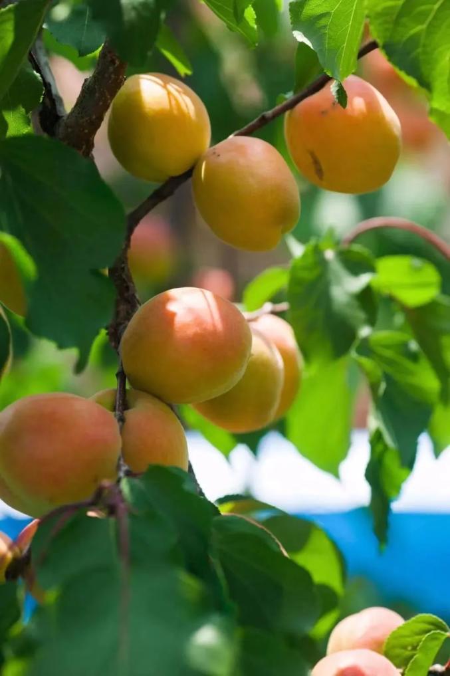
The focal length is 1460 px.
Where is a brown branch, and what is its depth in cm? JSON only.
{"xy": [92, 102], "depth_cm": 52.3}
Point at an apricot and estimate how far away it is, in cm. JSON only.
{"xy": [185, 346], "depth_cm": 51.6}
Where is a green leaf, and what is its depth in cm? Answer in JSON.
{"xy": [399, 389], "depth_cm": 67.8}
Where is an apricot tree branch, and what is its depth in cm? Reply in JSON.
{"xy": [243, 131], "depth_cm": 57.7}
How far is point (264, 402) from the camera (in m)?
0.594
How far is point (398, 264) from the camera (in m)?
0.731
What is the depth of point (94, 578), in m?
0.437
